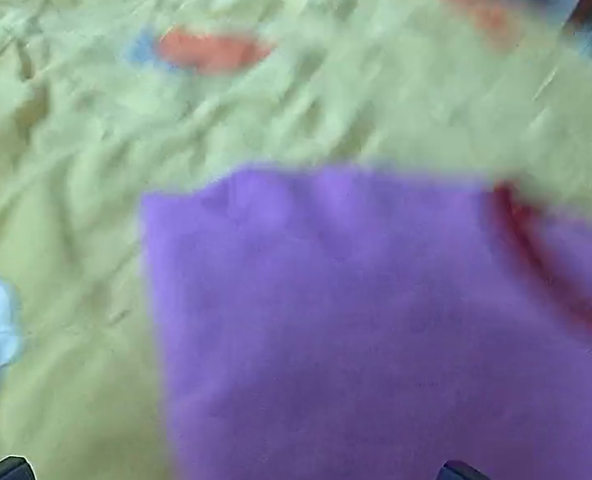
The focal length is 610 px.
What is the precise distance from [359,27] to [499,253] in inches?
9.22

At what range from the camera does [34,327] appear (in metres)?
0.192

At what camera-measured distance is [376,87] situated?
0.384m

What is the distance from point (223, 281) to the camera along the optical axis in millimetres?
219

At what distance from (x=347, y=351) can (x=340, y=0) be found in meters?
0.353

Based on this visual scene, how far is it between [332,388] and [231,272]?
0.185 ft

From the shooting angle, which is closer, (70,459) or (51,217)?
(70,459)

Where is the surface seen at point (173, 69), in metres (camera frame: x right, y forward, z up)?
(-0.066, 0.324, 0.096)

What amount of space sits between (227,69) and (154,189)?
11.9 cm

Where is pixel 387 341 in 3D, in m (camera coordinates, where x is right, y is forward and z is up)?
(0.036, 0.231, -0.039)

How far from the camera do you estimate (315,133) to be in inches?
12.63

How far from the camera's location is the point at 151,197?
0.812 feet

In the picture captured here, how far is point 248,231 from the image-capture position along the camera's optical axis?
242 mm

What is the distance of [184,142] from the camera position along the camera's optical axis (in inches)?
11.13

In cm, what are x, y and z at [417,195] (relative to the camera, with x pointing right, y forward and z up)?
(6.1, 30.5, 2.4)

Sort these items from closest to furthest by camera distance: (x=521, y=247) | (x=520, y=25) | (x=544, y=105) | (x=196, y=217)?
(x=196, y=217) < (x=521, y=247) < (x=544, y=105) < (x=520, y=25)

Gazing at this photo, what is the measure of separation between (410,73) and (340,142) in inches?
5.23

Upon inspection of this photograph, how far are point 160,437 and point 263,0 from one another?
34.6 centimetres

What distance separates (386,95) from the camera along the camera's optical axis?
38.1 cm

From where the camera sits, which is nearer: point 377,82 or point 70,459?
point 70,459

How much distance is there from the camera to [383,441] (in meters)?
0.198

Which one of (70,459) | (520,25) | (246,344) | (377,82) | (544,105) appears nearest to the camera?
(70,459)

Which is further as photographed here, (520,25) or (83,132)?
(520,25)
